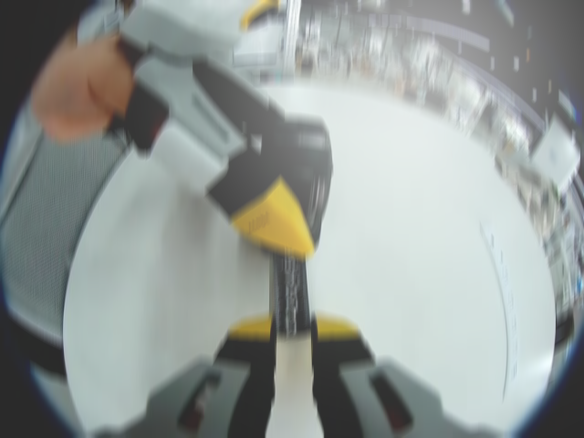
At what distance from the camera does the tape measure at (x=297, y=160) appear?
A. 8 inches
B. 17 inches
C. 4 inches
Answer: C. 4 inches
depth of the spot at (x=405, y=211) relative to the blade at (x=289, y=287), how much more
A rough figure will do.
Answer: 3 inches
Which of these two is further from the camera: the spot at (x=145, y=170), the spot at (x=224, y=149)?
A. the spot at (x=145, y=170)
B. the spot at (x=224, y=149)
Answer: A. the spot at (x=145, y=170)
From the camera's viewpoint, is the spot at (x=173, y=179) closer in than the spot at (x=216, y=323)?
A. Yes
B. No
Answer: B. No
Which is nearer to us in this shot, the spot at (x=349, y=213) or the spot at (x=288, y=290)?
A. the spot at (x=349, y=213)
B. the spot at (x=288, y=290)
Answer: B. the spot at (x=288, y=290)
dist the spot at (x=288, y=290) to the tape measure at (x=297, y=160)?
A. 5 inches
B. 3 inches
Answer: B. 3 inches
